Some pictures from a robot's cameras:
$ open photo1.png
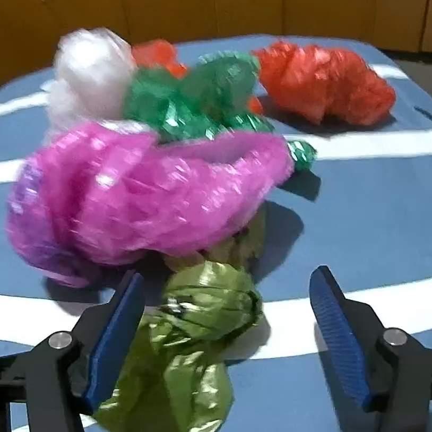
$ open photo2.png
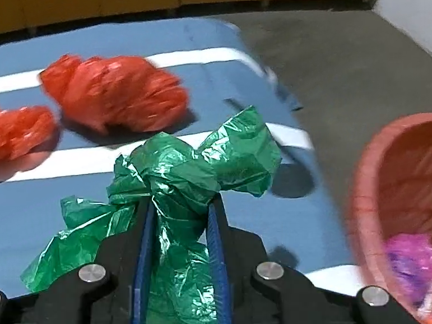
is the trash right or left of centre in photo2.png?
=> right
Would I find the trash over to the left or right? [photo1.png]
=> left
